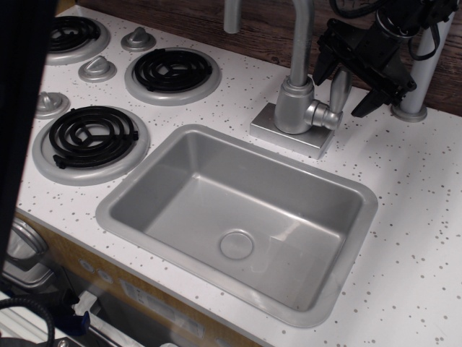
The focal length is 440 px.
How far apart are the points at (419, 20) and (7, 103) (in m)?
0.333
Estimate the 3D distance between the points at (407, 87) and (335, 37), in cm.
8.3
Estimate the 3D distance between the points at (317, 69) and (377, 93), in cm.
6.7
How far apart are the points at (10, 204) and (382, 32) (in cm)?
33.4
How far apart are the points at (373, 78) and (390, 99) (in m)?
0.026
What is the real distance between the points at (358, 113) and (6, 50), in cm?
38.4
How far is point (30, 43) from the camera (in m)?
0.130
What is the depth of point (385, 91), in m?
0.417
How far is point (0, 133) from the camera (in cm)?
13.8
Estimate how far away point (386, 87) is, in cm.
41.8
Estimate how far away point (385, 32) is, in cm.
36.8
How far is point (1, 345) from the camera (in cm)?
25.7
